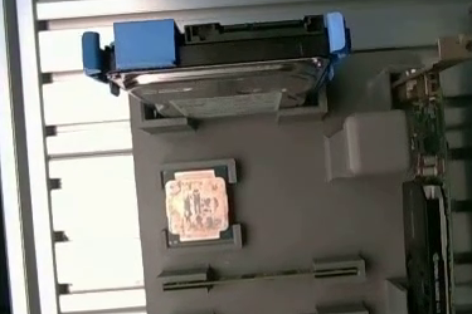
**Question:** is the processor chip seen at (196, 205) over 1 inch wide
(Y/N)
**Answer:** Y.

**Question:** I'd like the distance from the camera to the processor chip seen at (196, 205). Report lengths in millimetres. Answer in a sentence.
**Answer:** From where the picture was taken, the processor chip seen at (196, 205) is about 349 millimetres away.

